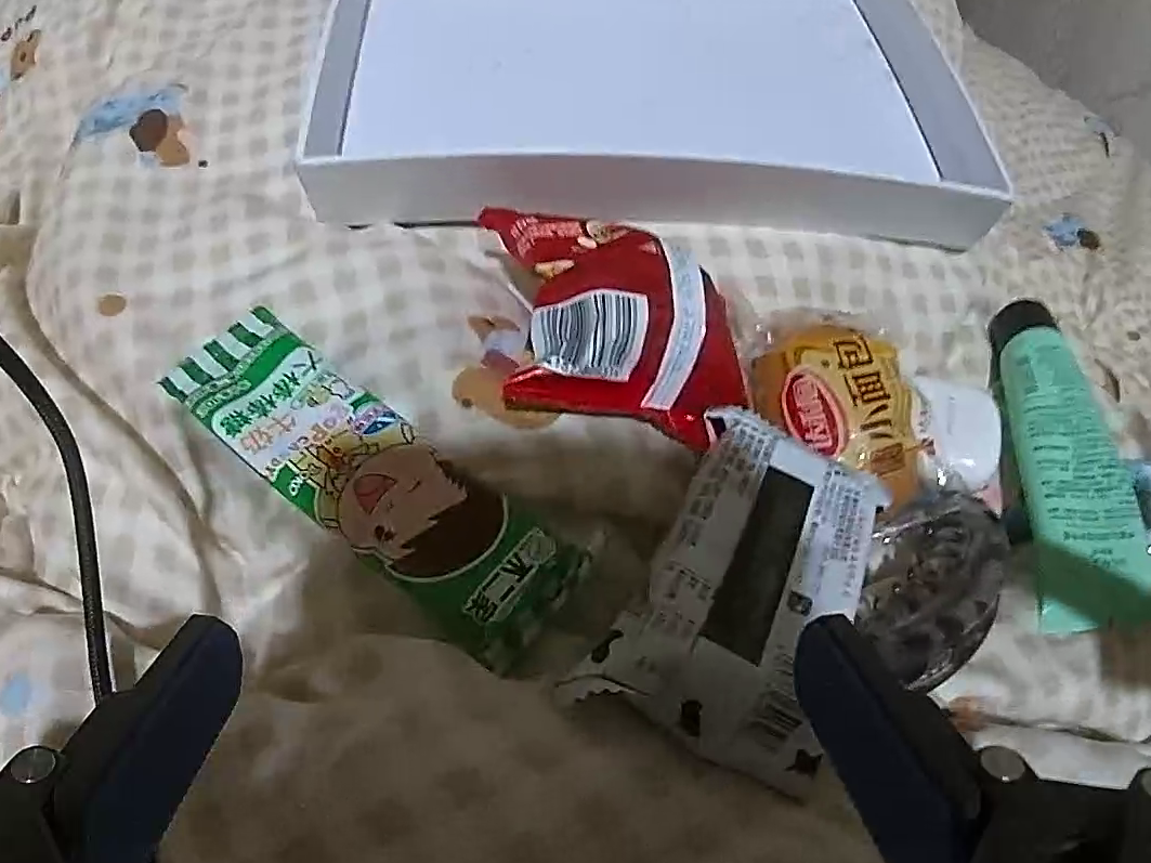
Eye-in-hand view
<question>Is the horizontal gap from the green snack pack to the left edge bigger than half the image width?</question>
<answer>No</answer>
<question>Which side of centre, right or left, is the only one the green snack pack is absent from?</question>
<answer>Right</answer>
